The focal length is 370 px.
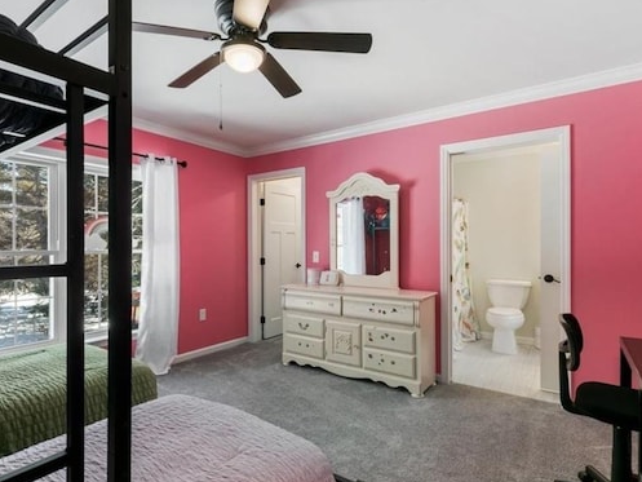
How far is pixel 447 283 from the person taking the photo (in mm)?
3330

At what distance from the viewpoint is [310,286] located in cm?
384

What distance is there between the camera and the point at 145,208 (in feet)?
11.3

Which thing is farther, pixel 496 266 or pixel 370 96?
pixel 496 266

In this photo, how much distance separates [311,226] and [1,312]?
285cm

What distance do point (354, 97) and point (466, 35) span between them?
1.04 meters

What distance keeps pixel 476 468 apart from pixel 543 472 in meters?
0.35

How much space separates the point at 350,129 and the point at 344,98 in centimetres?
77

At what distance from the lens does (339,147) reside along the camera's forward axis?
397 cm

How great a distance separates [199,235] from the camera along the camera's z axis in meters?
4.03

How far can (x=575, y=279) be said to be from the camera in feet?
9.28

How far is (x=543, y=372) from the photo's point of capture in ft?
10.1

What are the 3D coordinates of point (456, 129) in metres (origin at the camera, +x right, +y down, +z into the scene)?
(1.19, -0.98, 3.31)

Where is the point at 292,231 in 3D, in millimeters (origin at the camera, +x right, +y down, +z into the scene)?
(-406, -126, 5123)

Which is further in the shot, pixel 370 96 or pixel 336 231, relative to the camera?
pixel 336 231

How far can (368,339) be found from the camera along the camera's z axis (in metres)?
3.24

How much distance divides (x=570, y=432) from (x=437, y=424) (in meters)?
0.83

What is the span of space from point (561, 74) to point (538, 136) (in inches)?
17.5

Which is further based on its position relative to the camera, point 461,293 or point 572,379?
point 461,293

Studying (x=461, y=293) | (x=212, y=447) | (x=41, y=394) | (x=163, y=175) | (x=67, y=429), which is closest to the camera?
(x=67, y=429)

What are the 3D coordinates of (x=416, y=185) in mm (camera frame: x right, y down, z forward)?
(894, -523, 3519)

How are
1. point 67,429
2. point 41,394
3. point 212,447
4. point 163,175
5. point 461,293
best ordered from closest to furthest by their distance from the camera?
point 67,429
point 212,447
point 41,394
point 163,175
point 461,293

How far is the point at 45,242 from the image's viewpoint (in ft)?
9.59
